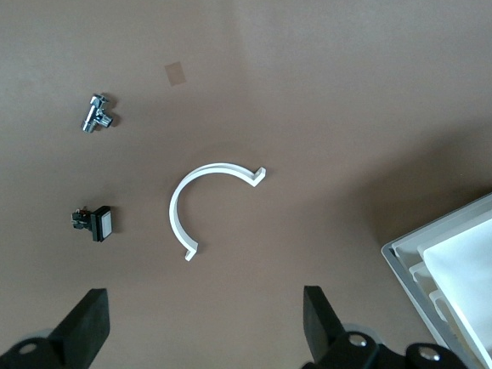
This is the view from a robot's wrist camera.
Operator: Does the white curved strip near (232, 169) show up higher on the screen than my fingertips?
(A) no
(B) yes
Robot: B
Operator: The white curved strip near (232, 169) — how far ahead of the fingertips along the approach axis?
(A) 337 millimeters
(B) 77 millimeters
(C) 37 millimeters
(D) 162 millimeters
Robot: A
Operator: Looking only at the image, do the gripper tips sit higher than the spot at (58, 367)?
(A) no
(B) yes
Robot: B
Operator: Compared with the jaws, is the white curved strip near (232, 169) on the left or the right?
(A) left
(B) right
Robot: B
